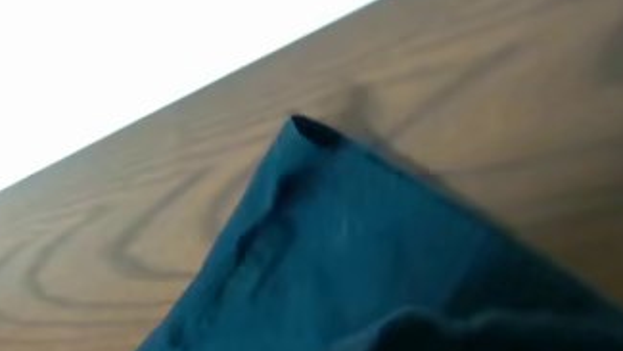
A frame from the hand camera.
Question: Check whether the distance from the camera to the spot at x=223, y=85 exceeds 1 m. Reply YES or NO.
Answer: NO

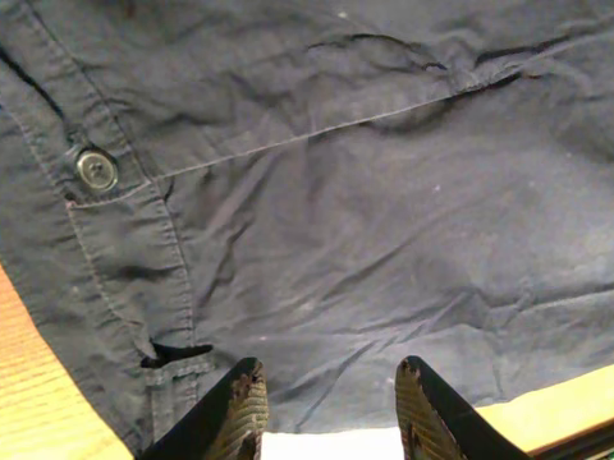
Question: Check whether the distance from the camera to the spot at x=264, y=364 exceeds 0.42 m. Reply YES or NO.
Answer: NO

